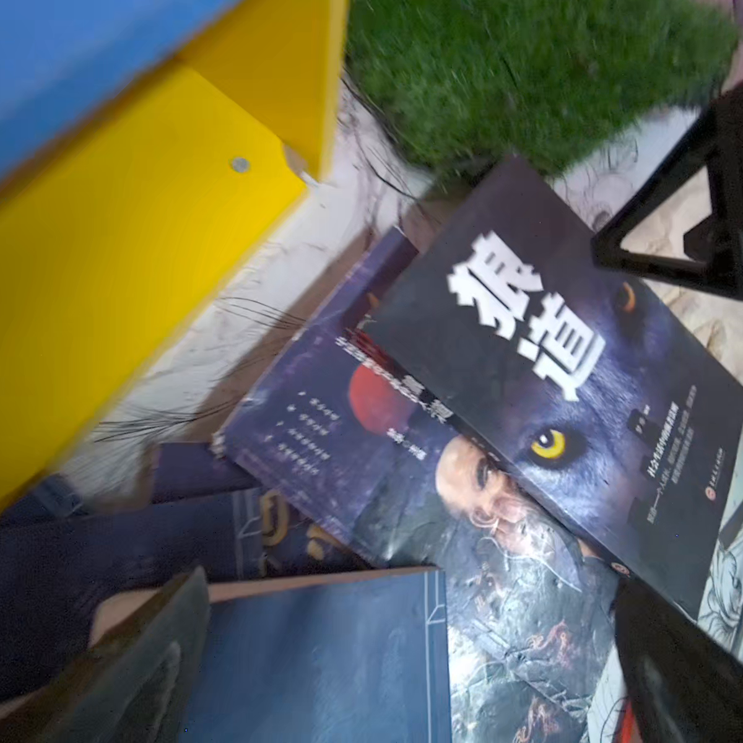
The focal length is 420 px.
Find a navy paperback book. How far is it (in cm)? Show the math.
Location: (561, 362)
Opposite edges: (436, 239), (719, 524)
Span in pixels = √((719 - 436)² + (524 - 239)²) = 402 px
Actual span ≈ 21.3 cm
Depth = focal length · actual span / span in pixels = 420 · 21.3 / 402 = 22.3 cm
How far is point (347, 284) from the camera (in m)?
0.224
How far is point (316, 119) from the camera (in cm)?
23.3
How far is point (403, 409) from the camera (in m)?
0.212
